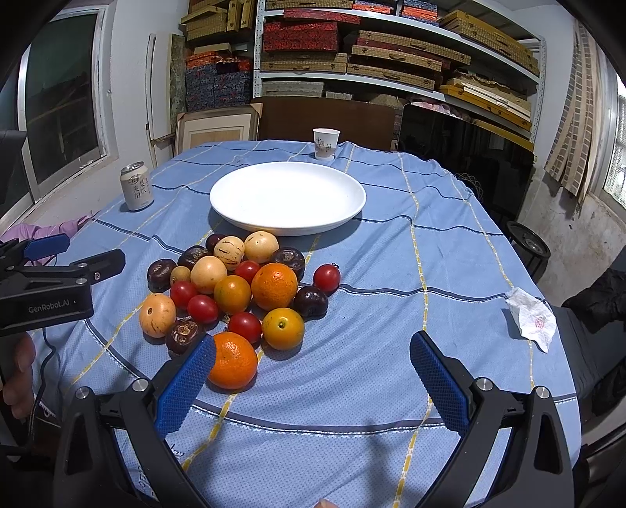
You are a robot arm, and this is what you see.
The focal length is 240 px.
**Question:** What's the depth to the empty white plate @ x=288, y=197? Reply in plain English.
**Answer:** Roughly 0.411 meters from the viewpoint.

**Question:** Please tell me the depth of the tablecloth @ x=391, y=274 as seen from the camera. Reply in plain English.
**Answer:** 0.289 meters from the camera.

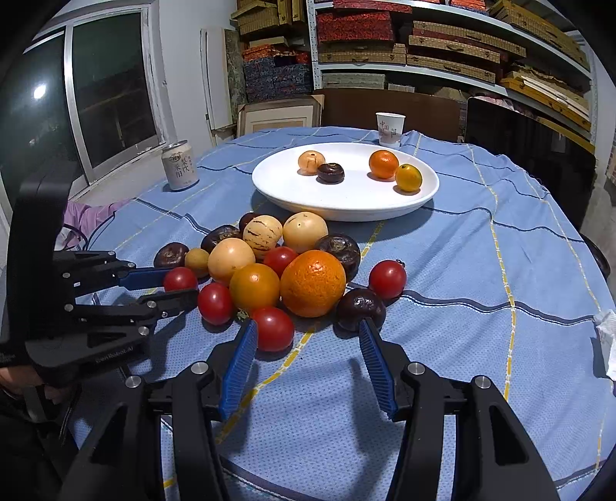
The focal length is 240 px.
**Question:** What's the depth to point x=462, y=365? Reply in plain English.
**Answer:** Roughly 0.121 meters from the viewpoint.

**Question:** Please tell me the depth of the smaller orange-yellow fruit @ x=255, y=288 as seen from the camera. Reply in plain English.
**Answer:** 0.156 meters from the camera.

